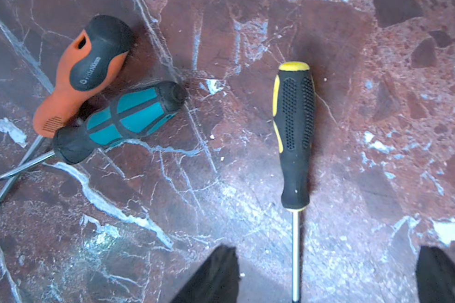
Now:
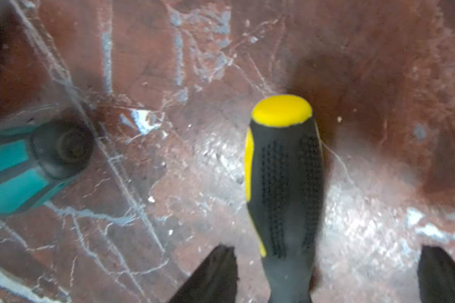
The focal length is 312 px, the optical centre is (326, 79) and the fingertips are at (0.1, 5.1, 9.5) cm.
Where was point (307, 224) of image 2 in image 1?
[306, 128]
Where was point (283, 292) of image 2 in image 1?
[291, 174]
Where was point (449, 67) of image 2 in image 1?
[382, 48]
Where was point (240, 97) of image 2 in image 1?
[270, 69]
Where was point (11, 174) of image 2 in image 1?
[147, 105]
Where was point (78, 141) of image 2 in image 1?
[180, 91]
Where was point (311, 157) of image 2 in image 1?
[308, 89]
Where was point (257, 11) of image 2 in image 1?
[282, 21]
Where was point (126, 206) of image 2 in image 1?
[195, 142]
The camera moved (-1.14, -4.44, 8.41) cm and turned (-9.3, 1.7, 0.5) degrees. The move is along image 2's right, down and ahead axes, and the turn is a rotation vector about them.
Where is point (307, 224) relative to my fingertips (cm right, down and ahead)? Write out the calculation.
In image 1: (306, 128)
Lens distortion: small
Corrected for the turn = (306, 128) rotated by (9.3, -1.7, -0.5) degrees = (297, 77)
Shift in y = 77 − 224 = -147 px
Pixels from centre = 77 − 79 = -2 px
Depth = (focal length × move down − pixels from centre × move ahead) / shift = (312 × (-4.44) − (-2) × 8.41) / (-147) = (-1385.28 − (-16.82)) / (-147) = -1368.46 / (-147) = 9.3 cm
Right of the camera ≈ -0.6 cm
Down from the camera ≈ 4.0 cm
From the fingertips = (right, down, depth) − fingertips = (-0.6, 4.0, 9.3) − (0.1, 5.1, 9.5) = (-0.7, -1.1, -0.2) cm
Would the fingertips close on that exact spot? maybe
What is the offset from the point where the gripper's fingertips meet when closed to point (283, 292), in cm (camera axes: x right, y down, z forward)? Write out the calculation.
In image 1: (291, 174)
Lens distortion: small
Corrected for the turn = (291, 174) rotated by (9.3, -1.7, -0.5) degrees = (284, 121)
Shift in y = 121 − 292 = -171 px
Pixels from centre = 121 − 79 = 42 px
Depth = (focal length × move down − pixels from centre × move ahead) / shift = (312 × (-4.44) − 42 × 8.41) / (-171) = (-1385.28 − 353.22) / (-171) = -1738.5 / (-171) = 10.2 cm
Right of the camera ≈ -1.4 cm
Down from the camera ≈ 6.5 cm
From the fingertips = (right, down, depth) − fingertips = (-1.4, 6.5, 10.2) − (0.1, 5.1, 9.5) = (-1.5, 1.4, 0.7) cm
Would the fingertips close on that exact spot? maybe
